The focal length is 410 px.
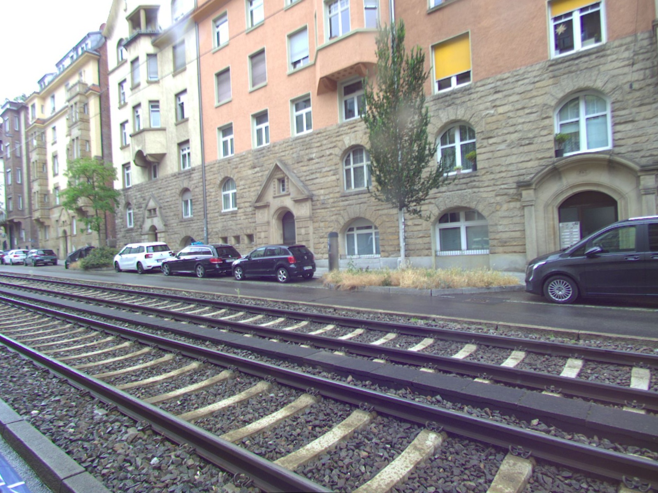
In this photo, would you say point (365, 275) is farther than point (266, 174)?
No

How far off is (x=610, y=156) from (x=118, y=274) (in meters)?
23.5

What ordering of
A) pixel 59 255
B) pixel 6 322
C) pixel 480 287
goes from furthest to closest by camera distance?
1. pixel 59 255
2. pixel 480 287
3. pixel 6 322

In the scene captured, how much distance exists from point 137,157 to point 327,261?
18.6m

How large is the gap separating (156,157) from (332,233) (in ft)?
54.2

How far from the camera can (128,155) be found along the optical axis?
32.1 meters

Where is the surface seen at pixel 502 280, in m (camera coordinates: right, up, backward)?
(4.97, -0.95, -12.05)

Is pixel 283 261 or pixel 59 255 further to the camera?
pixel 59 255

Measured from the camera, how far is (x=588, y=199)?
545 inches

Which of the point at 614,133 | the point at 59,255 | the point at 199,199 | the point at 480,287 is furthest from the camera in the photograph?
the point at 59,255

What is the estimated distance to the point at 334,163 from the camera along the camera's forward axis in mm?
19406

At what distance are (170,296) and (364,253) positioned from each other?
9971 mm

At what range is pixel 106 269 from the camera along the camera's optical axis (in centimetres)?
2596

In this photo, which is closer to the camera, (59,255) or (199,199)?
(199,199)

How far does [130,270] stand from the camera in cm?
2250

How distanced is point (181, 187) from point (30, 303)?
16.9m

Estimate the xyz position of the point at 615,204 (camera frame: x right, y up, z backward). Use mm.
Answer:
(9002, 1273, -13398)

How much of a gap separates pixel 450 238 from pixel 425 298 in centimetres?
591

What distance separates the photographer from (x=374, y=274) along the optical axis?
1474 cm

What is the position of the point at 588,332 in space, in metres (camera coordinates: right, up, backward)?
(5.64, -1.82, -9.25)

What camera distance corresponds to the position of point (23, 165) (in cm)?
4915

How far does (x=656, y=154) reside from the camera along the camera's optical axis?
12346 millimetres

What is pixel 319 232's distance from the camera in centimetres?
2004
